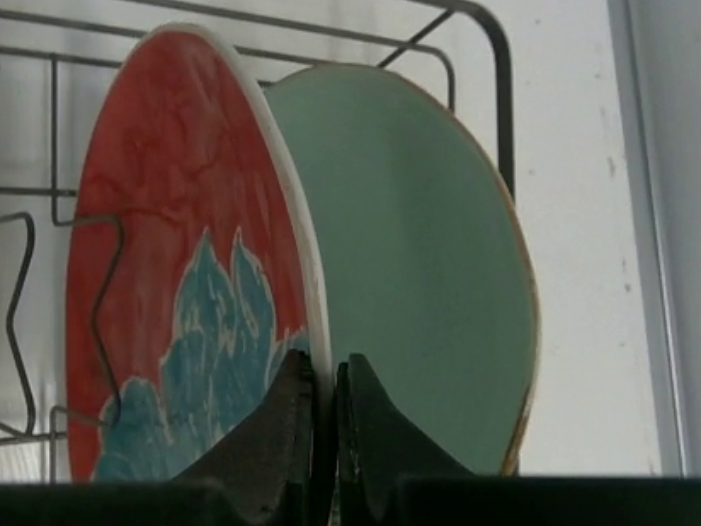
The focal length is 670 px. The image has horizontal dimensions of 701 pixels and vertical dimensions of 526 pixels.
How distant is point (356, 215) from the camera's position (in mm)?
240

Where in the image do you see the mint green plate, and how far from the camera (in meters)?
[436,259], 0.220 meters

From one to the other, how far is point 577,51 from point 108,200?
36.9 cm

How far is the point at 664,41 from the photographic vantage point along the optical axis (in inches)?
21.36

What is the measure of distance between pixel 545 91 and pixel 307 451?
423 millimetres

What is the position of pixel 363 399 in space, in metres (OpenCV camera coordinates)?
(0.002, 0.023, 0.112)

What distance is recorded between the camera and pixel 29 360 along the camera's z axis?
11.79 inches

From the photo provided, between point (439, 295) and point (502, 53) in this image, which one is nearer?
point (439, 295)

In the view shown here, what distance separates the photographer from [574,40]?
1.572 ft

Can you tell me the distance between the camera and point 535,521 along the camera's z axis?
0.03m

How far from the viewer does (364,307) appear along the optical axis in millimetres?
238

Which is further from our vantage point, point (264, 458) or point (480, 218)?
point (480, 218)

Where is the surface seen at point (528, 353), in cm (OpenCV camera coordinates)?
(5.2, 2.6, 19.6)

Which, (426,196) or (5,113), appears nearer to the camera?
(426,196)

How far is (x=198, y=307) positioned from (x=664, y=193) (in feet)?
1.52

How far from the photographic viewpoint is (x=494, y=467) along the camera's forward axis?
204mm

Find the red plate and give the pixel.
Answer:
(164,242)

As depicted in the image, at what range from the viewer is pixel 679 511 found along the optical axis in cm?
3.4

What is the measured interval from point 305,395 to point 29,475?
0.24 m
